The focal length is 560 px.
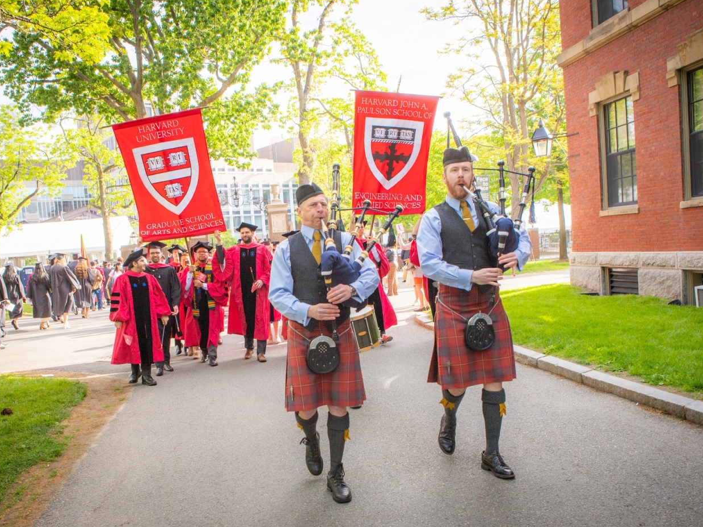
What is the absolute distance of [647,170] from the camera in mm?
10302

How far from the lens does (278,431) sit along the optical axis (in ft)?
17.2

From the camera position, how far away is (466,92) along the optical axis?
71.4 ft

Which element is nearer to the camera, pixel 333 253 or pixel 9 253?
pixel 333 253

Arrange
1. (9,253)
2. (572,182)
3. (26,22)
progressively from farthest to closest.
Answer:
(9,253) > (572,182) > (26,22)

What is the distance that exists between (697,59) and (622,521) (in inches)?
340

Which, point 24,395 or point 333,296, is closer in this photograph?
point 333,296

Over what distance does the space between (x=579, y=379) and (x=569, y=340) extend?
1.49 meters

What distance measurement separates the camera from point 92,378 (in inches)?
350

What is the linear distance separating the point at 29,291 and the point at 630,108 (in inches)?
699

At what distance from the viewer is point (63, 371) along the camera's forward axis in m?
9.60

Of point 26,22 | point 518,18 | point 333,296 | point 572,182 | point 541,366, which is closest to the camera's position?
point 333,296

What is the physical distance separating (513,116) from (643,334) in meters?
16.0

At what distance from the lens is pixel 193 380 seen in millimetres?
8077

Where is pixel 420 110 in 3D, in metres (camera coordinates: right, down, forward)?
(0.97, -2.13, 7.82)

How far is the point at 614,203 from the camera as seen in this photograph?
38.1 ft

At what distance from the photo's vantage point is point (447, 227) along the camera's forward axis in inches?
158

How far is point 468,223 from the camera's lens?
4050mm

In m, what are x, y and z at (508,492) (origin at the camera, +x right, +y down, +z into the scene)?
(0.99, 1.44, 3.51)

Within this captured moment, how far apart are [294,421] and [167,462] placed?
128cm

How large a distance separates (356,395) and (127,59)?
1811cm

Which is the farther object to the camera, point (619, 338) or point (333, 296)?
point (619, 338)

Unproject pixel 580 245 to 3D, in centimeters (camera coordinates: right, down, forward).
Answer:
(516, -41, 1255)
